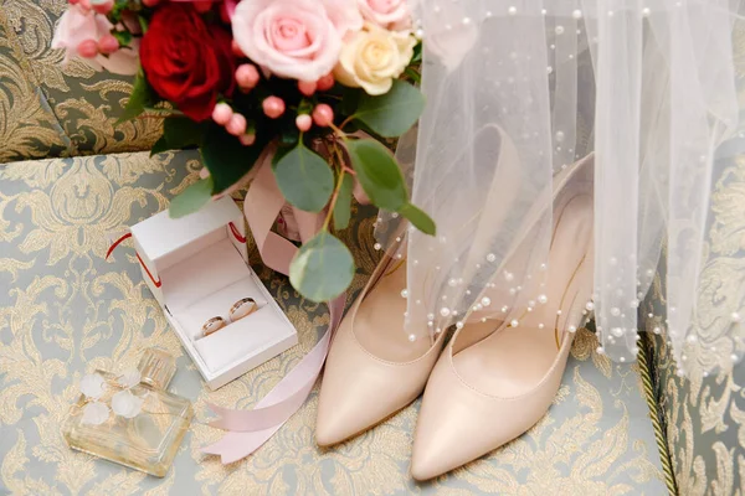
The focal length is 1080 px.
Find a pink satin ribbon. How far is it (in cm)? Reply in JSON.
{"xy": [312, 362], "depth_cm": 68.3}
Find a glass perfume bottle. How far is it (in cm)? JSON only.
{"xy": [130, 416], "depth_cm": 64.7}
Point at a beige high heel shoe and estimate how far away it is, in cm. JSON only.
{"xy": [508, 356], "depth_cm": 68.3}
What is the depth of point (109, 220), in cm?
73.1
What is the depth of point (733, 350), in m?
0.59
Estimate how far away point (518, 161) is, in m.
0.61
